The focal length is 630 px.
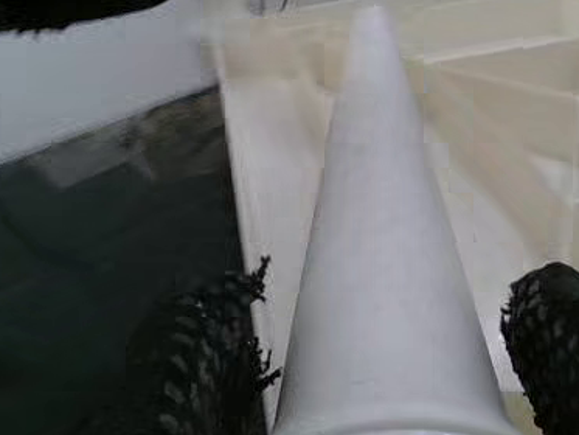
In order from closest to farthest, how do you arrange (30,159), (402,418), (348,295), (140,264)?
(402,418), (348,295), (140,264), (30,159)

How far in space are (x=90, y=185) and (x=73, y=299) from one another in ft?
0.37

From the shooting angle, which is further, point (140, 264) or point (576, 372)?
point (140, 264)

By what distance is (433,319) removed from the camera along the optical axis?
0.09 meters

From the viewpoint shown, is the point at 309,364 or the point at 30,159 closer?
the point at 309,364

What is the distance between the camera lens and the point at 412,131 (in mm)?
153

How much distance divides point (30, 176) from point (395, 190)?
0.34 m

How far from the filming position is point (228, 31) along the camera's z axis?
1.569 ft

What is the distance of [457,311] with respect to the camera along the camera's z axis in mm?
90

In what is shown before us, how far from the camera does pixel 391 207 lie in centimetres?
11.4

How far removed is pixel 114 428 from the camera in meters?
0.06

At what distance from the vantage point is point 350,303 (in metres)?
0.09

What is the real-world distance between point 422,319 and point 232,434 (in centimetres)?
3.0

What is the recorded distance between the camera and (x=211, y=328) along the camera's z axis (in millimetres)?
78

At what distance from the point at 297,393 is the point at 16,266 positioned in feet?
0.90

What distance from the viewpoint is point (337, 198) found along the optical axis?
0.411 ft

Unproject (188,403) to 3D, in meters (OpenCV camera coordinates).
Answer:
(-0.011, 0.020, 0.066)

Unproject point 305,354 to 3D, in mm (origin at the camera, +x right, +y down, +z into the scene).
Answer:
(2, 19, 87)

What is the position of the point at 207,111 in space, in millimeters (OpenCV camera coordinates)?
(-57, -74, 448)

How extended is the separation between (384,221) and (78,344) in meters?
0.19

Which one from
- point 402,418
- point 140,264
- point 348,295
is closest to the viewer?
point 402,418

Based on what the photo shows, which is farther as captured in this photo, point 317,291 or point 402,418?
point 317,291
